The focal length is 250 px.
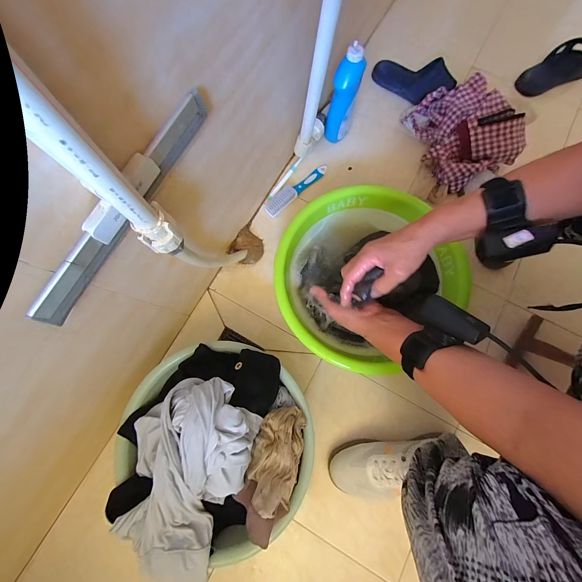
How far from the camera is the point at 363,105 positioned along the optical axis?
66.1 cm

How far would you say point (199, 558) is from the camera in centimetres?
35.3

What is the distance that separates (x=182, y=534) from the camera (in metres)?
0.368

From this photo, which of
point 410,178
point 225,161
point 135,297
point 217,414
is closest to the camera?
point 217,414

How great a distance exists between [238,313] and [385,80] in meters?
0.712

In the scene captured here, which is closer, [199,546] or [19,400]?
[19,400]

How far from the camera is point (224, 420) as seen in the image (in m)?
0.328

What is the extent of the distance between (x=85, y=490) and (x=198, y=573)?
0.969 ft

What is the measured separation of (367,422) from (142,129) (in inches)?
23.01

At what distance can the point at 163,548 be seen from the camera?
359mm

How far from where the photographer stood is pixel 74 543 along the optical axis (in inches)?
18.00

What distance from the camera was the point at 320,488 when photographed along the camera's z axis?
49.1cm

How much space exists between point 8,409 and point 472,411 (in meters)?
0.494

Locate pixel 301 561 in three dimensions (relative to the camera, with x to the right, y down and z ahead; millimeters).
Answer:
(20, 503, 472)

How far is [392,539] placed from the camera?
18.56 inches

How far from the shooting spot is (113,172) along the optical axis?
0.202 m

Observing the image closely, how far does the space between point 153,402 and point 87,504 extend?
0.260 m

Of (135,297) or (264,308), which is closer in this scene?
(135,297)

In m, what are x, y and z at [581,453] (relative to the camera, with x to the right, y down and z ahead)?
(0.192, 0.107, 0.168)

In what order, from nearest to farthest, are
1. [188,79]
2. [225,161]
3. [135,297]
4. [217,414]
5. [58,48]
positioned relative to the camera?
1. [58,48]
2. [188,79]
3. [217,414]
4. [135,297]
5. [225,161]

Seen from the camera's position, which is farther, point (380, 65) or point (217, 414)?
point (380, 65)

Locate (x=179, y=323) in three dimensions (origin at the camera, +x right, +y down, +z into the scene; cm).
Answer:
(-24.0, 7.1, 54.7)

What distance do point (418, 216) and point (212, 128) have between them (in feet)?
1.315
